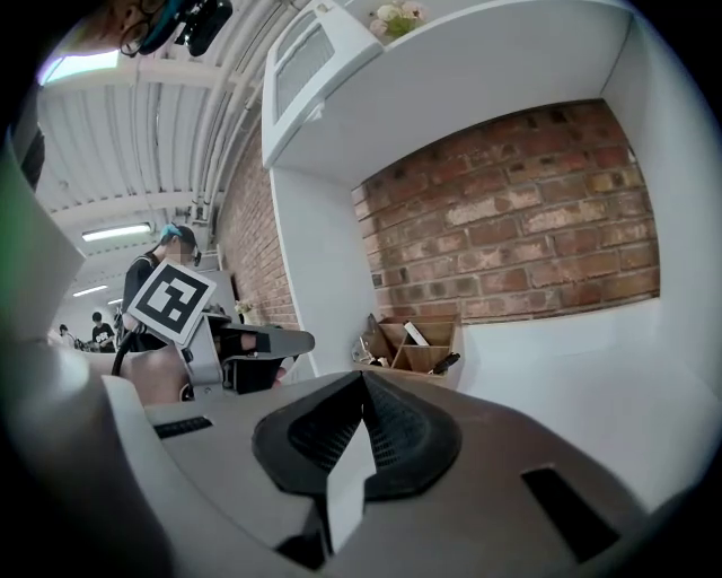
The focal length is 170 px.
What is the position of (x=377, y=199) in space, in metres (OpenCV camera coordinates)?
(0.047, -0.278, 0.500)

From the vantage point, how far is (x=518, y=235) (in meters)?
0.294

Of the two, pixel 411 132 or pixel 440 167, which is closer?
pixel 411 132

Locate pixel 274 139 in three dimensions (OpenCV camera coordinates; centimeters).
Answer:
(-16.6, -28.0, 24.0)

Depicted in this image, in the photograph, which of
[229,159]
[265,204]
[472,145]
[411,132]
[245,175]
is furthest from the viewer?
[229,159]

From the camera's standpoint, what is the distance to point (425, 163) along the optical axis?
1.262 feet

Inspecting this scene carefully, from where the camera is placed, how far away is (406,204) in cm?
44.8

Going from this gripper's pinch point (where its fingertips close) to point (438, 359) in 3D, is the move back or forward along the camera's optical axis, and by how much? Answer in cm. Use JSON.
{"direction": "forward", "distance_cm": 16.5}

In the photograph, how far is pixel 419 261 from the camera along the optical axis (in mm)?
461

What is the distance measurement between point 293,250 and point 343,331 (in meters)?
0.205

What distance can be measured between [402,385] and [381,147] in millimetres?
429

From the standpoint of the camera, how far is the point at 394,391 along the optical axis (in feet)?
0.255

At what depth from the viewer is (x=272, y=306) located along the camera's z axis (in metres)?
1.199

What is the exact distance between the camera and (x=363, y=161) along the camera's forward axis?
356 millimetres

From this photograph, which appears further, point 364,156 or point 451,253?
point 451,253

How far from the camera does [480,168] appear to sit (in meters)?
0.310

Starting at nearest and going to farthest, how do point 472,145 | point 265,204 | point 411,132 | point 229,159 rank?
point 411,132, point 472,145, point 265,204, point 229,159

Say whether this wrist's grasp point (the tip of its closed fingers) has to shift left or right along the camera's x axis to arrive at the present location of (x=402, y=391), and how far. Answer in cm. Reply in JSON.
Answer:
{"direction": "right", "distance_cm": 2.7}

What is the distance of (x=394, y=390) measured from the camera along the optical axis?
0.260 feet

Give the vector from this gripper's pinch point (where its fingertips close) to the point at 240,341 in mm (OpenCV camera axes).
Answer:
(-112, 0, 36)

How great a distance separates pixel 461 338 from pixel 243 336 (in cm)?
38.8

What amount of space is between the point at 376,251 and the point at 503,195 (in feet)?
1.260

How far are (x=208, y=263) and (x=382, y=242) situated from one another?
327.3cm

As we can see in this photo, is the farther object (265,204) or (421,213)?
(265,204)

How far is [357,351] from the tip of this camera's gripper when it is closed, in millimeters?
274

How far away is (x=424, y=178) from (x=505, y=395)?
0.517m

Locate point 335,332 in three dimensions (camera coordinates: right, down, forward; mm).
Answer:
(-58, 97, 359)
